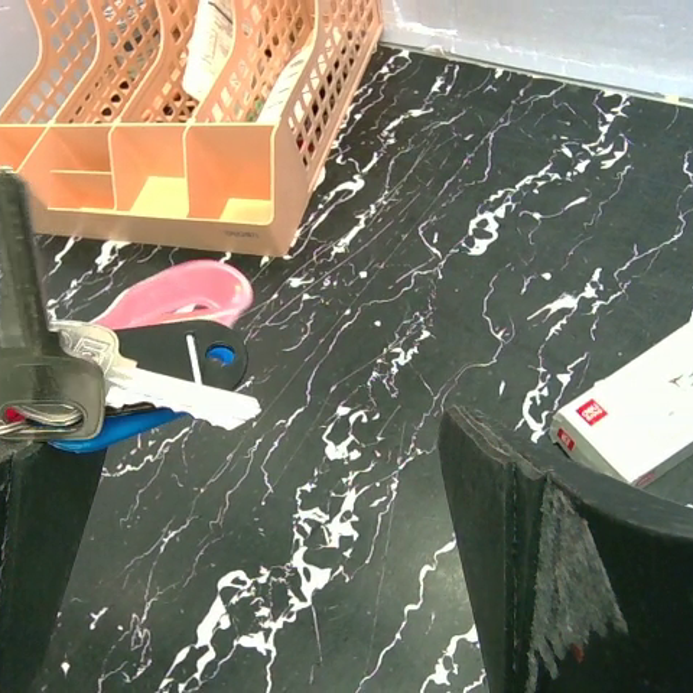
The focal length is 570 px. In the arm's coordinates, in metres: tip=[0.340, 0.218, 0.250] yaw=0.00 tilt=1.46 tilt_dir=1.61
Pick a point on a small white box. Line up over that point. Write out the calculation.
Small white box: at (646, 417)
Spot straight below the gripper: (271, 415)
Error right in the image ≈ 0.150 m
Error up in the image ≈ 0.069 m
Image right, in the arm's axes = (cos(yaw), sin(yaw)) = (cos(0.00), sin(0.00)) = (1.000, 0.000)
Image up, in the arm's axes = (-sin(yaw), cos(yaw)) = (0.000, 1.000)
Move = error right · image right + error up · image up = 0.150 · (1.000, 0.000) + 0.069 · (0.000, 1.000) = (0.150, 0.069) m
Goal = tip + move = (0.340, 0.218) + (0.150, 0.069) = (0.490, 0.287) m
Distance to move = √(0.150² + 0.069²) = 0.165 m
Lined up already (within 0.02 m)? 0.165 ≥ 0.02, so no
